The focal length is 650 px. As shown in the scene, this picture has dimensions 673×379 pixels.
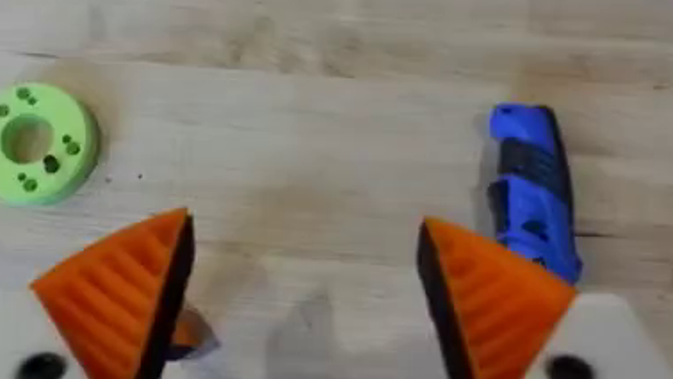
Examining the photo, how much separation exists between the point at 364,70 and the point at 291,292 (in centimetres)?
17.6

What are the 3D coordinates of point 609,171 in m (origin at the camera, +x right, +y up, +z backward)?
(0.194, 0.012, -0.481)

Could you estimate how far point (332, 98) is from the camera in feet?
1.60

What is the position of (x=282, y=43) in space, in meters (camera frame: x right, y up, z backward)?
(-0.042, 0.111, -0.499)

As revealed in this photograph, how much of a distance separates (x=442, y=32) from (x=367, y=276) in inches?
7.71

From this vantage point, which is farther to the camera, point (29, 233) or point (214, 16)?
point (214, 16)

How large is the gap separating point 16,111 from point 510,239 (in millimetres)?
354

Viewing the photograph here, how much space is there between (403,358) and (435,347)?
0.075 feet

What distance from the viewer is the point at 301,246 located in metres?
0.46

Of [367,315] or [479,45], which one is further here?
[479,45]

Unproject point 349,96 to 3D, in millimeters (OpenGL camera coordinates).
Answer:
(9, 69, -490)

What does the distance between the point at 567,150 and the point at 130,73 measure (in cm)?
32.7

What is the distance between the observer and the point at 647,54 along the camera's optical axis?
19.95 inches

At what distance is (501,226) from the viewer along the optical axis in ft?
1.47

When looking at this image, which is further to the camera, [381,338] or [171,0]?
[171,0]

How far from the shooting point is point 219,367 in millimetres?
435

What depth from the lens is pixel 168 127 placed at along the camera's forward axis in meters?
0.48

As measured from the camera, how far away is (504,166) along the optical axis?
1.479 ft

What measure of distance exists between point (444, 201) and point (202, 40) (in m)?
0.22

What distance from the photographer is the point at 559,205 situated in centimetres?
43.5

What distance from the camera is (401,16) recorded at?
0.51 meters
